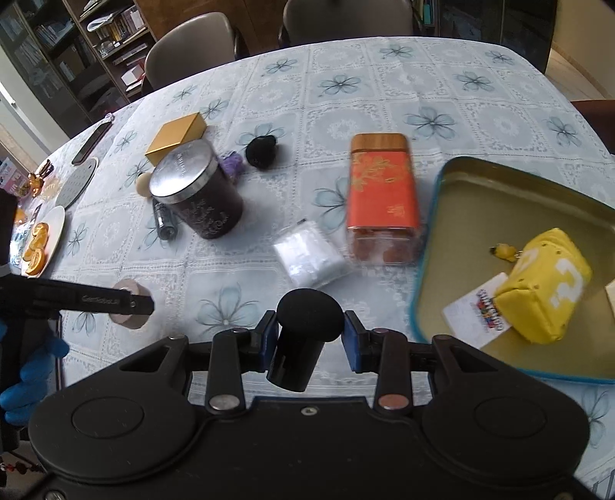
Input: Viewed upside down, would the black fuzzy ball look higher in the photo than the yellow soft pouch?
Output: no
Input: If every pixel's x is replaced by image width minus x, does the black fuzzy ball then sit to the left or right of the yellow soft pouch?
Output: right
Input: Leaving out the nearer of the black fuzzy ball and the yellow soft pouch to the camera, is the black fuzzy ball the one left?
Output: yes
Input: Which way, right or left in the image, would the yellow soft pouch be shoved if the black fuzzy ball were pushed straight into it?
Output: right
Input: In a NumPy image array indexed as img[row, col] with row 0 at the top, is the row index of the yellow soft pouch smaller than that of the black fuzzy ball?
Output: no
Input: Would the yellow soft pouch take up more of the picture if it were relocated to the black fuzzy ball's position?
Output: no
